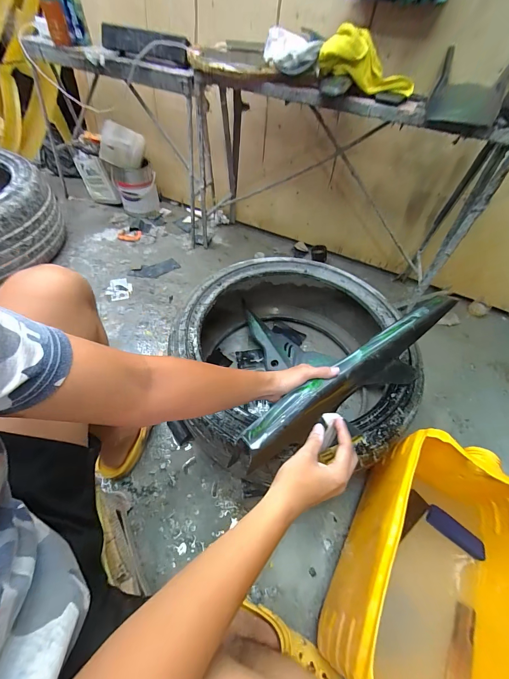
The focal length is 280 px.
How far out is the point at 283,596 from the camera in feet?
1.825

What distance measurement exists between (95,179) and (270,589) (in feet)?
5.039

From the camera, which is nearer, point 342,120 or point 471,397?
point 471,397

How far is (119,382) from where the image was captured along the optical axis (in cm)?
27.9

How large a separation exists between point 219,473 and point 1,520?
0.479 m

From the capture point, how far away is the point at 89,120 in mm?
1155

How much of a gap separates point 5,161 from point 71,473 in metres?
1.203

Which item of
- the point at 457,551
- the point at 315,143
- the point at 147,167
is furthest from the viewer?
the point at 147,167

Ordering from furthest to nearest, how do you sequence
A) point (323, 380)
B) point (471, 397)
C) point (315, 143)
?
point (315, 143)
point (471, 397)
point (323, 380)

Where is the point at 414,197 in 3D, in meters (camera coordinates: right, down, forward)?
(0.587, -0.521, 1.039)

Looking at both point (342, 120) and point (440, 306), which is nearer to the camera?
point (440, 306)

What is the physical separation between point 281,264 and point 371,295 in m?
0.263

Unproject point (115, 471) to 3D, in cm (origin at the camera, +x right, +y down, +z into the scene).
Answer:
(-30.6, 29.0, 62.4)

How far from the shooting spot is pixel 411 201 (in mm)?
1057

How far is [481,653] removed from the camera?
0.491 meters

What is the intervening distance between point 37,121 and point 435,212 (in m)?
1.543

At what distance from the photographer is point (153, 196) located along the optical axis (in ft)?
4.197

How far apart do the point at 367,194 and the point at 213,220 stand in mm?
662

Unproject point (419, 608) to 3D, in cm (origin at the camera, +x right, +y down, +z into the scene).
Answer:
(29.3, 47.9, 50.3)

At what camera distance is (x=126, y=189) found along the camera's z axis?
3.942ft

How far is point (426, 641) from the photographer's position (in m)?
0.480

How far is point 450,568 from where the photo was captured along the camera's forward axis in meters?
0.535
